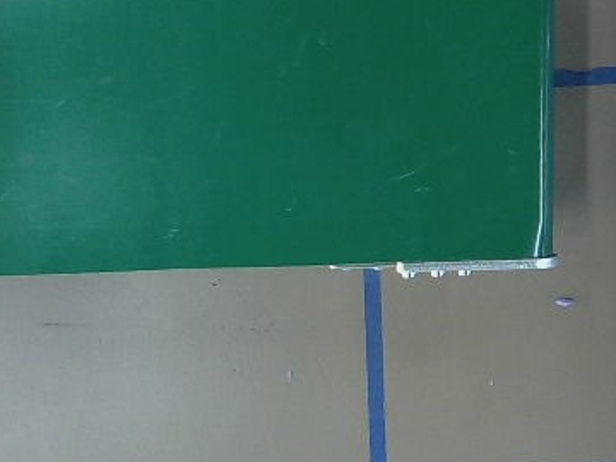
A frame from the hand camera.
Work out whether the surface at column 17, row 442 or the surface at column 503, row 106 is the more distant one. the surface at column 17, row 442
Work out how much farther the surface at column 589, row 413 lies from the camera than the surface at column 373, row 247 does. 8.7 centimetres
Which has the lower depth value, the surface at column 444, row 313 or the surface at column 250, row 190? the surface at column 250, row 190
How far is the surface at column 502, row 151 from me, looking through this camera? 38.2 centimetres
